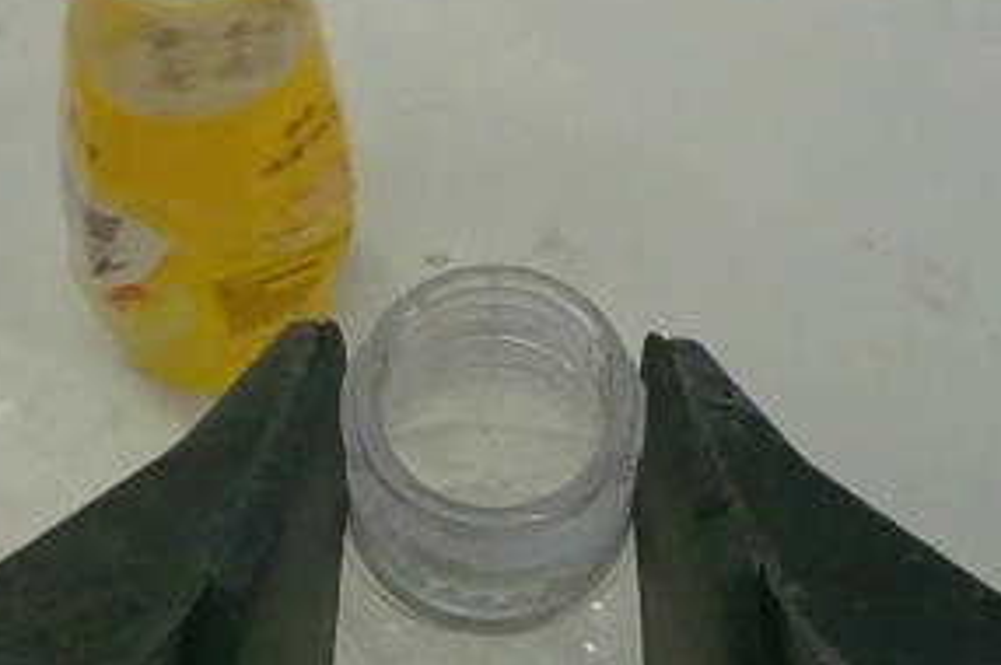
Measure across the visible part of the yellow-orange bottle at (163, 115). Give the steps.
Real size ≈ 5.8 cm
Endpoints: (64, 115), (341, 115)
Size in pixels = 341 − 64 = 277 px
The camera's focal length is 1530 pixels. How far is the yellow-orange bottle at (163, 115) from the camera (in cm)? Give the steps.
Depth = focal length × real size ÷ size in pixels = 1530 × 5.8 ÷ 277 = 32.0 cm
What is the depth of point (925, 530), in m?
0.454
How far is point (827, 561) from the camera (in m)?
0.089
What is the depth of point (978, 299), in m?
0.487
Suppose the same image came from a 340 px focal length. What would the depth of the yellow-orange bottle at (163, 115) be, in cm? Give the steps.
Depth = focal length × real size ÷ size in pixels = 340 × 5.8 ÷ 277 = 7.1 cm
